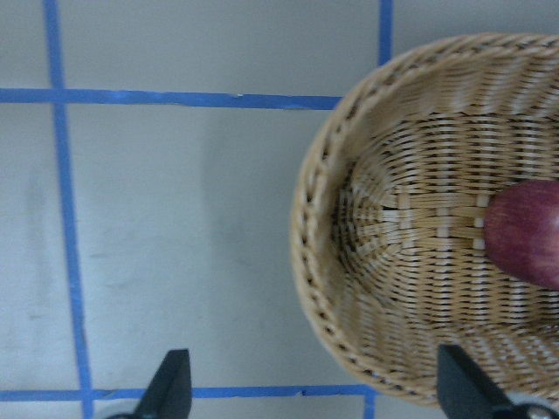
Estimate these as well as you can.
Operator: Which vertical way does the arm shift, in its camera's picture, to aim straight at the red apple at 521,223? Reply in plain English.
Robot: The answer is up.
Operator: Find the left/right offset of the red apple at 521,223 relative to the tips of the gripper. Answer in mm. Reply in plain English.
Robot: Probably 143 mm to the right.
Operator: If we only count the gripper's forward direction, how far is the red apple at 521,223 from the fingertips (mm)? Reply in plain English.
Robot: 108 mm in the pointing direction.
